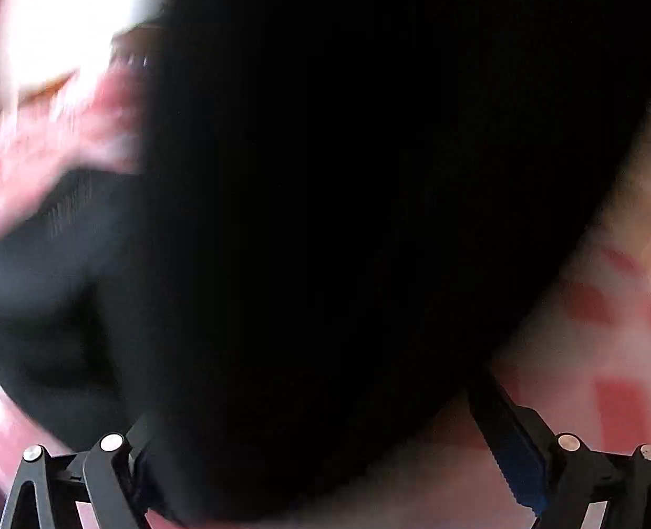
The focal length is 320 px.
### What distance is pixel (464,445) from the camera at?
13.7 cm

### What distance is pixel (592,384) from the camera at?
16.0 cm

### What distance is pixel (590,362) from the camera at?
17.5 cm

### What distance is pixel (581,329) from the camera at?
20.1 cm

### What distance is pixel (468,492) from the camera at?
11.7 cm

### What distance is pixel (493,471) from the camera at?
12.4 cm

